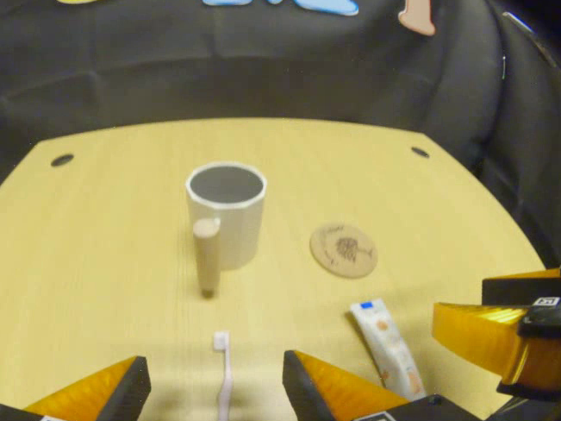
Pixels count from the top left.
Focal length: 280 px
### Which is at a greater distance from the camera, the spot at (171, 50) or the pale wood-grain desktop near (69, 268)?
spot at (171, 50)

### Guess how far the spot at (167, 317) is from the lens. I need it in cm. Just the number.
24.3

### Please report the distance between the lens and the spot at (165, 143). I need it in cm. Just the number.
55.6

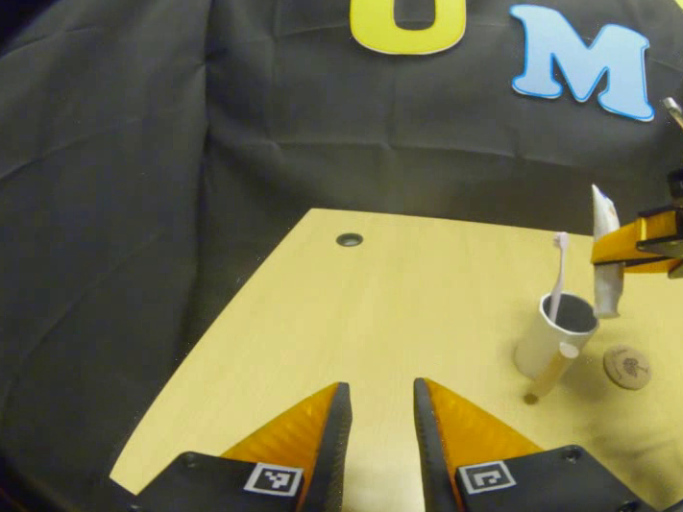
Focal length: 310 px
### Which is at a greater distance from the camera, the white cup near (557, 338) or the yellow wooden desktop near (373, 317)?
yellow wooden desktop

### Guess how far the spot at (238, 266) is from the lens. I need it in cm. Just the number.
111.8

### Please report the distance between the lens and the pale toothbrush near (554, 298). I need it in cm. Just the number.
31.9

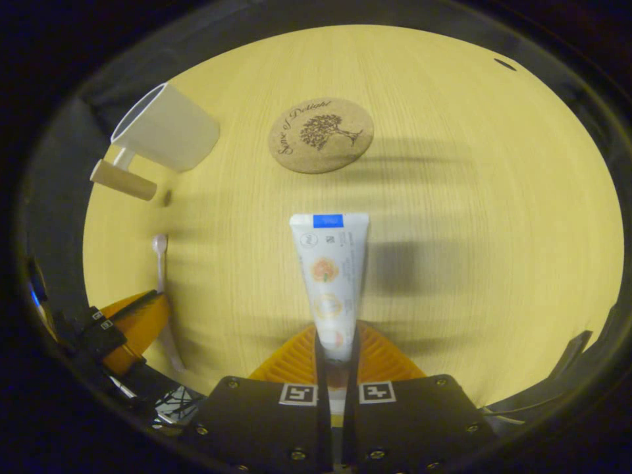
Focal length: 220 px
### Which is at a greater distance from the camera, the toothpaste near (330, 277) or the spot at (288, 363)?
toothpaste near (330, 277)

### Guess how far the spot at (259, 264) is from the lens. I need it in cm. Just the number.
16.2

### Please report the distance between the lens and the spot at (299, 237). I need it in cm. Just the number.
12.7

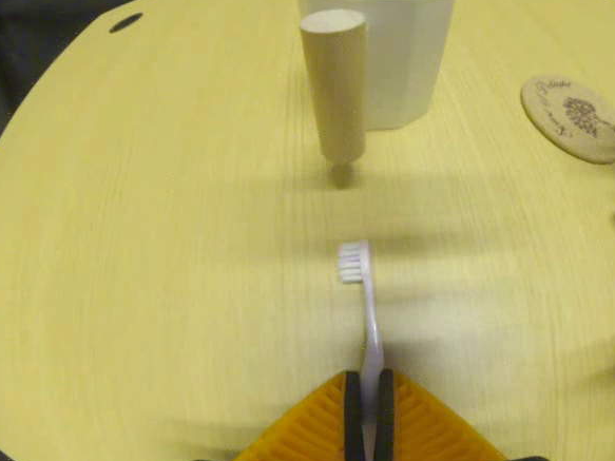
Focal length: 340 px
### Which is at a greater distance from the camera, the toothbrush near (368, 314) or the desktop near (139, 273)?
desktop

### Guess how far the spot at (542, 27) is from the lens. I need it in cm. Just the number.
24.1

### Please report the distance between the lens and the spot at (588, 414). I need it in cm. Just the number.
11.0

